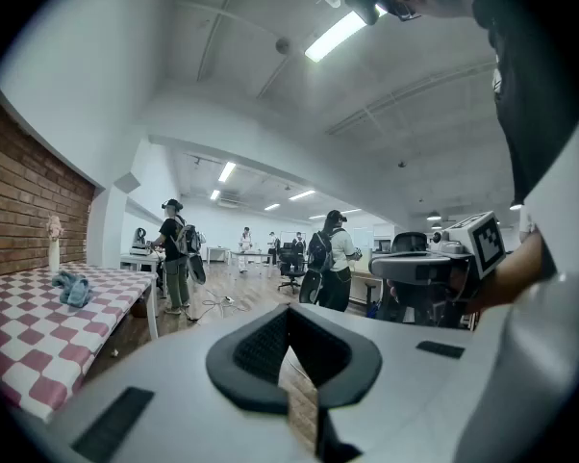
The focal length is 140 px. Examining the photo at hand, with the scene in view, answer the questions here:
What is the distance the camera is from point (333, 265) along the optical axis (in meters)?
1.531

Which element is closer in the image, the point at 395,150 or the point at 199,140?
the point at 199,140

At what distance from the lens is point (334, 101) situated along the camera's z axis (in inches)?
71.08

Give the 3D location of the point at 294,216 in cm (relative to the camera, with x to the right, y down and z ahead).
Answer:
(19.5, -56.1, 527.5)

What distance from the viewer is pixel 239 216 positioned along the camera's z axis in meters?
5.497

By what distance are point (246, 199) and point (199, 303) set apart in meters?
4.206

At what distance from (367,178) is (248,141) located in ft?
10.050

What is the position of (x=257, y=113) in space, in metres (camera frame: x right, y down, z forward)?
(-0.465, -1.743, 1.757)

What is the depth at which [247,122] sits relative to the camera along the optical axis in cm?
168.3

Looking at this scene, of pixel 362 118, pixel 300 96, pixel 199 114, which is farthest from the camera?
pixel 362 118

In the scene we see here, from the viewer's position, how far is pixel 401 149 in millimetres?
2505

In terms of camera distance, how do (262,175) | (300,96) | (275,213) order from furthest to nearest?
(275,213)
(262,175)
(300,96)

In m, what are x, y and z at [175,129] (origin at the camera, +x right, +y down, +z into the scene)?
(-1.293, -1.168, 1.187)

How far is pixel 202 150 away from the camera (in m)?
1.490

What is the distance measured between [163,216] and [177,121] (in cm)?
301.0

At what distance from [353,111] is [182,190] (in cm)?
590.8

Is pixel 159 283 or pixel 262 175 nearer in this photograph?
pixel 159 283

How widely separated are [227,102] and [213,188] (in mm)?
3973

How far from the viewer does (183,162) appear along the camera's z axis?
121.43 inches

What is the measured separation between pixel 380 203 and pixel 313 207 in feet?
7.401

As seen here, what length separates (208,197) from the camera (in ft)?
17.121

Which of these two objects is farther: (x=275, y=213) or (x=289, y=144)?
(x=275, y=213)

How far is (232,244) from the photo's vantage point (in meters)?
5.377
